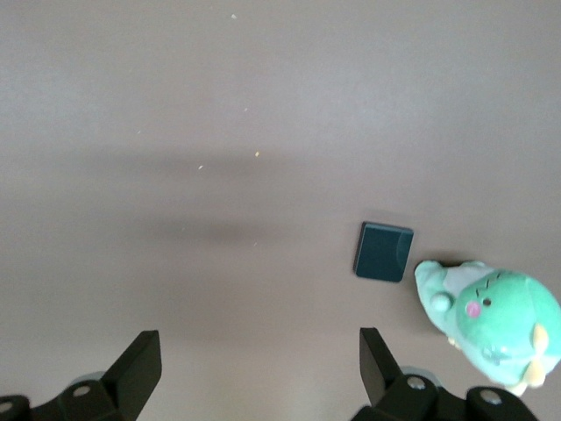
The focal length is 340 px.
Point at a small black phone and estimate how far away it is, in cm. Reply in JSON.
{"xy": [383, 252], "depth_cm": 49.5}
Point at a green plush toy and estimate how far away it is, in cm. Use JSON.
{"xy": [494, 320], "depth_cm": 34.7}
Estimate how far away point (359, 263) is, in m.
0.500
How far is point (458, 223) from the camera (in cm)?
48.6
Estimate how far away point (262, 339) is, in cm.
54.2
